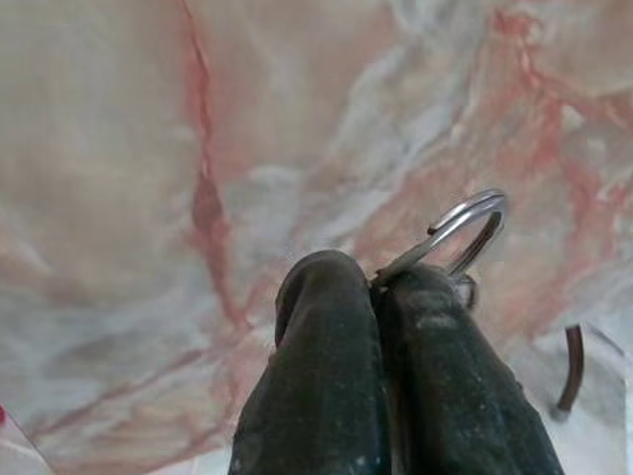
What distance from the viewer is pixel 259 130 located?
245 mm

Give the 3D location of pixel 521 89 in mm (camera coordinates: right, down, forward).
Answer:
(112, -81, 296)

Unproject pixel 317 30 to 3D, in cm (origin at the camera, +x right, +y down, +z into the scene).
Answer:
(0.0, -8.3, 22.0)

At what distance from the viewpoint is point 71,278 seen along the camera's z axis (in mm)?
268

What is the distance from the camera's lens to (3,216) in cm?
22.7

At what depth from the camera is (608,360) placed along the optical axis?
0.92m

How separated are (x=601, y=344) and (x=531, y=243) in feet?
2.04

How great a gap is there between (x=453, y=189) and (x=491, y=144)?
0.04 meters

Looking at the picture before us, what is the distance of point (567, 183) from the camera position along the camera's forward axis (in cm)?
39.6

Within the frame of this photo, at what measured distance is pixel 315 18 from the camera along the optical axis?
216 millimetres

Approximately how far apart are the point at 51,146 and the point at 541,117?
0.26m

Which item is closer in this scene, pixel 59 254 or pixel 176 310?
pixel 59 254

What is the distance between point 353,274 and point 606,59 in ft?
0.96

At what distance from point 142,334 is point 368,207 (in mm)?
154

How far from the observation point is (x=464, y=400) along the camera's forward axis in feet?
0.19

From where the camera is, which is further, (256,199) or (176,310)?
(176,310)

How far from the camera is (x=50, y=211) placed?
0.23m

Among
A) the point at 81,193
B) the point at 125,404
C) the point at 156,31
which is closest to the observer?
the point at 156,31

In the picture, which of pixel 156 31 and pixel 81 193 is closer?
pixel 156 31

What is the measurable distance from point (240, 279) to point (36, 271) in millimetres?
109

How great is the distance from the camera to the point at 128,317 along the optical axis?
0.31 m

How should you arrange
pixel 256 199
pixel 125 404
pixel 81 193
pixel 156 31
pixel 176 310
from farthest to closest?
1. pixel 125 404
2. pixel 176 310
3. pixel 256 199
4. pixel 81 193
5. pixel 156 31

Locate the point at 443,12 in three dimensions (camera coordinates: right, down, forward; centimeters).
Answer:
(5.5, -9.8, 23.8)
